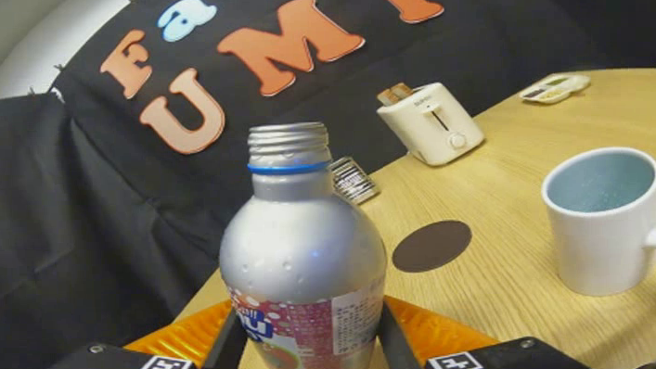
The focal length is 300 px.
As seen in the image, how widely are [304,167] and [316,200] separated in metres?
0.014

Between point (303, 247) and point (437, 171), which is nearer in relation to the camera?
point (303, 247)

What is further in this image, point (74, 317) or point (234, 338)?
point (74, 317)

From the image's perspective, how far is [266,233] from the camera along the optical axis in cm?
9.9

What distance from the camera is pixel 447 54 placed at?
79.0cm

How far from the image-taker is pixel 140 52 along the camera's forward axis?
942 millimetres

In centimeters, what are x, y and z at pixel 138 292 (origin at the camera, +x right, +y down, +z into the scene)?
(-76.4, 50.4, 99.0)

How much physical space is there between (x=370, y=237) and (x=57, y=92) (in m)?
1.788

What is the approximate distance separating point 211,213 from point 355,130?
28.04 inches

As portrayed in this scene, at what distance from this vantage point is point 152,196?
3.708 feet

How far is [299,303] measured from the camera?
0.094 metres

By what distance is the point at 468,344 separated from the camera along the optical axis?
91mm

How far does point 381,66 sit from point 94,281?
1358mm

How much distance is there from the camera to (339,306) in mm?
99

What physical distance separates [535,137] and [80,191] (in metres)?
1.512

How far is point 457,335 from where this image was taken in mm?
99

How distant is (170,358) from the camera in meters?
0.071

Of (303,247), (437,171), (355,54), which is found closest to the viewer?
(303,247)

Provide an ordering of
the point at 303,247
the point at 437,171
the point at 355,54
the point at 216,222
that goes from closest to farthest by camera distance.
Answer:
the point at 303,247
the point at 437,171
the point at 355,54
the point at 216,222

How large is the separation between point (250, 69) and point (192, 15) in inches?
14.15

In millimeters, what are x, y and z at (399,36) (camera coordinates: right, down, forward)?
(225, -513, 802)

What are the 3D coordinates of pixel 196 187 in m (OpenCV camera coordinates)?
(-0.537, 0.012, 1.162)

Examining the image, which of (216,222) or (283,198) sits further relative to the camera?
(216,222)
